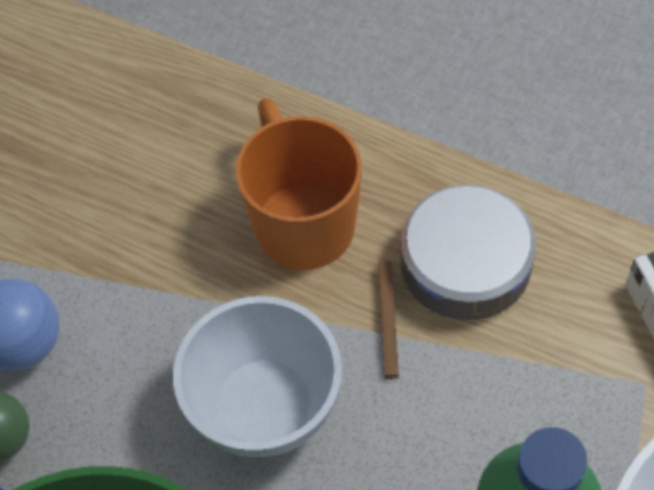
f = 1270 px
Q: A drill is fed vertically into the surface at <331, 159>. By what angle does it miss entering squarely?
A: approx. 85°
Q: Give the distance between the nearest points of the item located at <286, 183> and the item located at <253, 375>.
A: approx. 4.5 cm
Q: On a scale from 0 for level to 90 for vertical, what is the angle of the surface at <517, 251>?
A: approx. 0°
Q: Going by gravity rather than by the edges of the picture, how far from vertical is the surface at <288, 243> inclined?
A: approx. 5°
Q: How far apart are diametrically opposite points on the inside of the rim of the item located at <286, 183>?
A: approx. 7.2 cm
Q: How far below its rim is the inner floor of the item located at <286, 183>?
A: approx. 6.5 cm
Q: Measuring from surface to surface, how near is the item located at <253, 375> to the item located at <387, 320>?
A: approx. 3.7 cm
